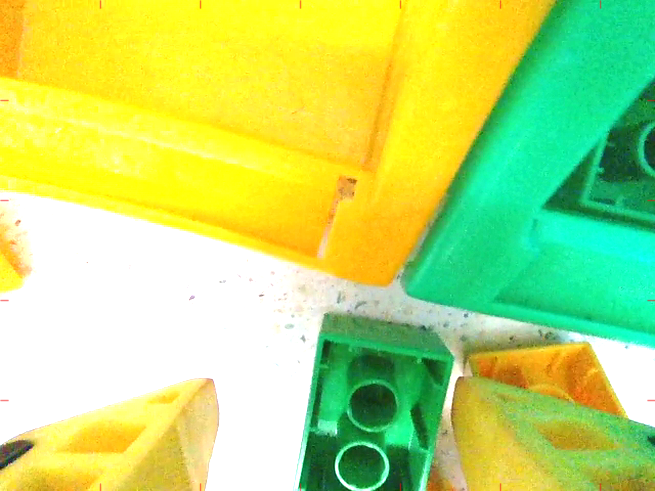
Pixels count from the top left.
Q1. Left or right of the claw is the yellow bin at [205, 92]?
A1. left

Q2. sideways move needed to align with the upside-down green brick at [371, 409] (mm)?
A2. 9 to the right

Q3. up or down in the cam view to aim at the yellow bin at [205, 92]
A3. up

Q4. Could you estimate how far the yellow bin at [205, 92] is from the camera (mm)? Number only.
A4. 107

